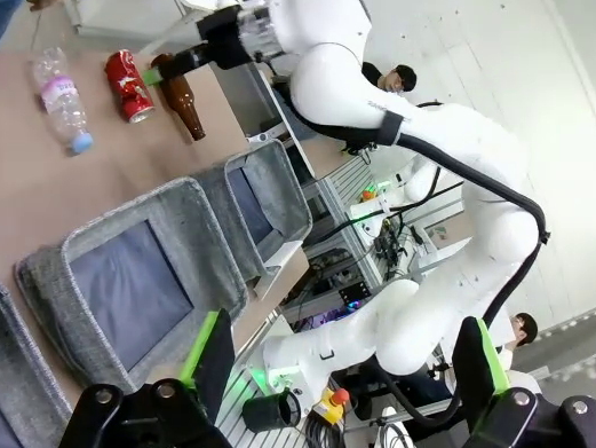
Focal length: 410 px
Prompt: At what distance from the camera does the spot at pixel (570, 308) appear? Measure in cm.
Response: ~310.4 cm.

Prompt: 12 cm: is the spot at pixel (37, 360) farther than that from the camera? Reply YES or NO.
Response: YES.

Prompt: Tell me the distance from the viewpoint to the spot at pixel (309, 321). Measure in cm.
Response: ~215.8 cm.

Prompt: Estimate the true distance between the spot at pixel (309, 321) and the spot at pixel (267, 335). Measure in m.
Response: ~1.181 m.

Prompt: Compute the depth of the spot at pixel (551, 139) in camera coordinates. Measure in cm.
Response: ~277.9 cm.

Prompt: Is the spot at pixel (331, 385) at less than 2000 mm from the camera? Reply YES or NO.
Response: YES.

